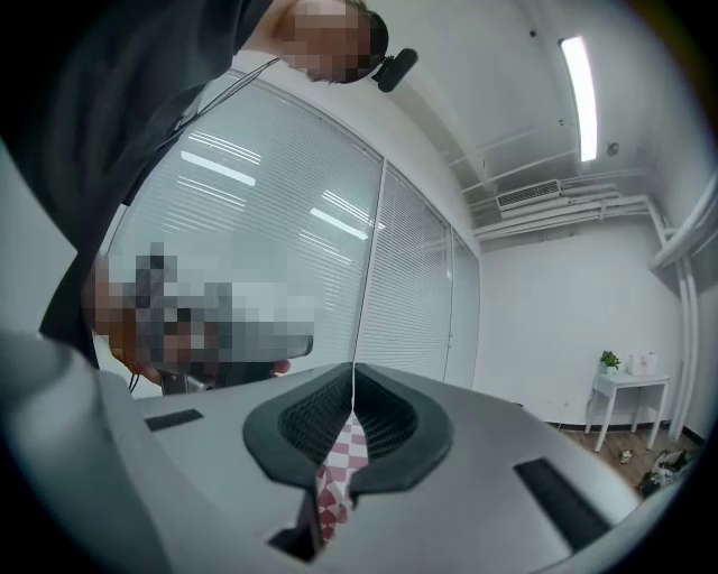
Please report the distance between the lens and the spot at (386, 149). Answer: Roughly 1.055 meters from the viewpoint.
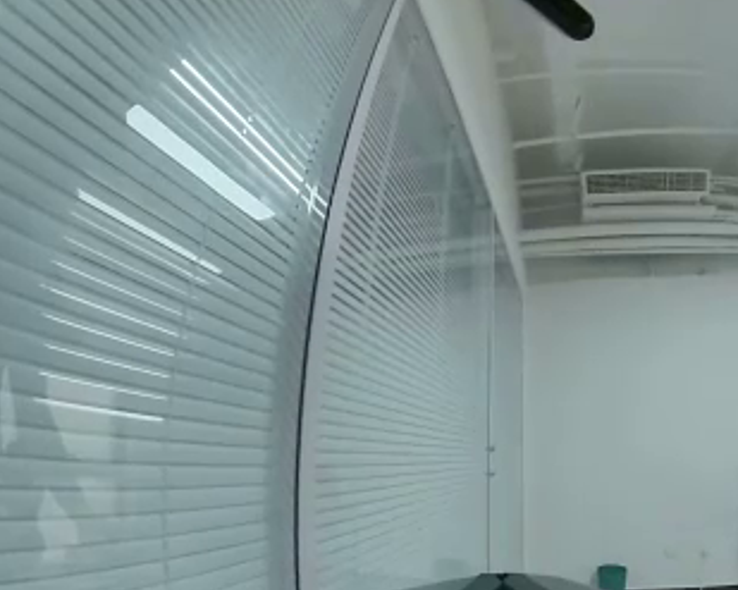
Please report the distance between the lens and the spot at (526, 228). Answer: Roughly 2.785 meters from the viewpoint.
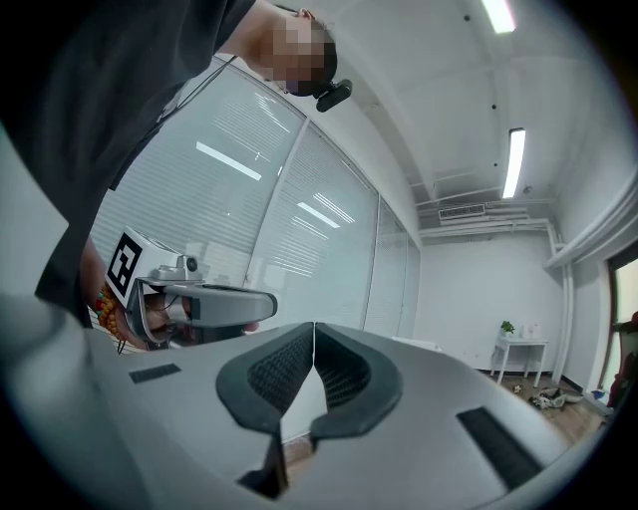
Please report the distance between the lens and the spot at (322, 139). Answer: Roughly 1.051 meters from the viewpoint.
